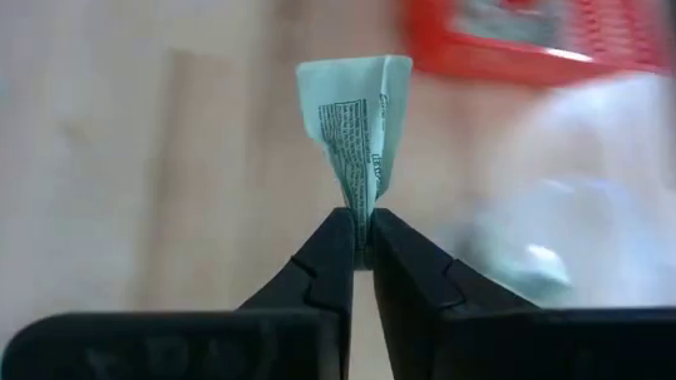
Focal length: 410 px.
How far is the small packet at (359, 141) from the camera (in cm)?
10.7
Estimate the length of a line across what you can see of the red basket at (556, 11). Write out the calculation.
Real size: about 14.9 cm
Edge pixels: (403, 11), (646, 11)
Size in the image = 646 - 403 = 243 px
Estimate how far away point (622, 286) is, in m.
0.254
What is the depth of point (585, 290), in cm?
24.3
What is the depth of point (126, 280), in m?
0.164
